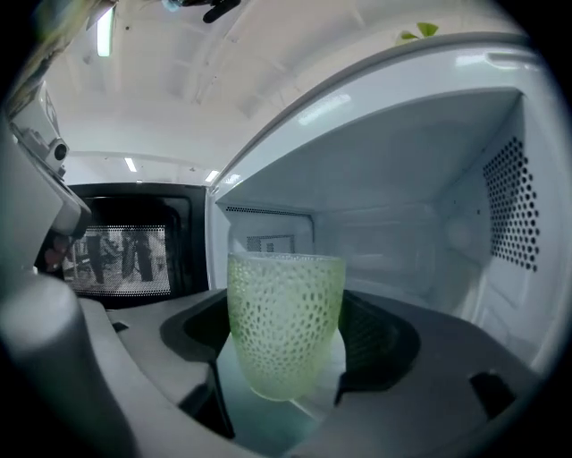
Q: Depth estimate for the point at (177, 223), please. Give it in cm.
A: About 17.0 cm.
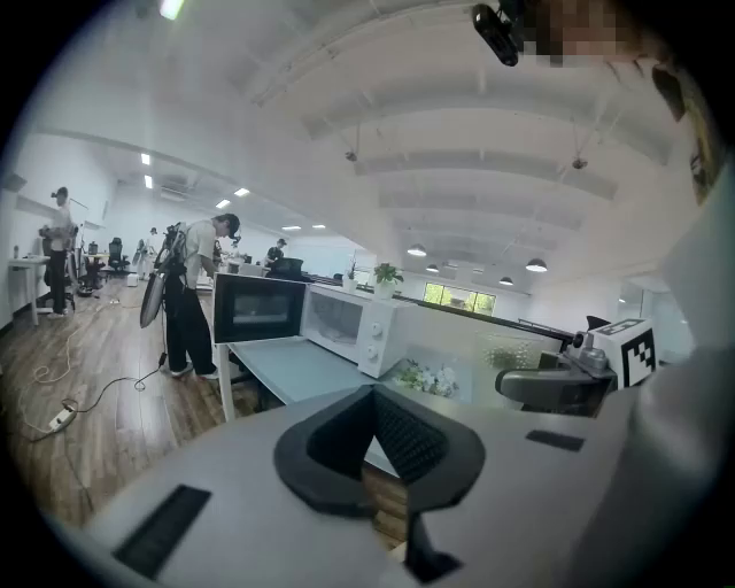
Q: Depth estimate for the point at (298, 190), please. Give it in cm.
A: About 274.2 cm.
